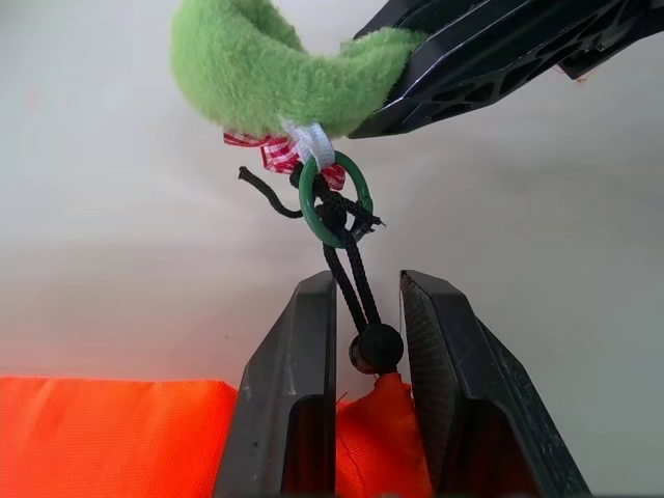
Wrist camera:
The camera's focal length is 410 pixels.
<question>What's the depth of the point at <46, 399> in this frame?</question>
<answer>3.6 inches</answer>
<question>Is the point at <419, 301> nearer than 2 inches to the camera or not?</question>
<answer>no</answer>
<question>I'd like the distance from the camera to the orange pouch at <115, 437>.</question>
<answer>3.4 inches</answer>
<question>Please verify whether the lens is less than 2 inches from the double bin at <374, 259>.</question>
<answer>can't see any double bin</answer>
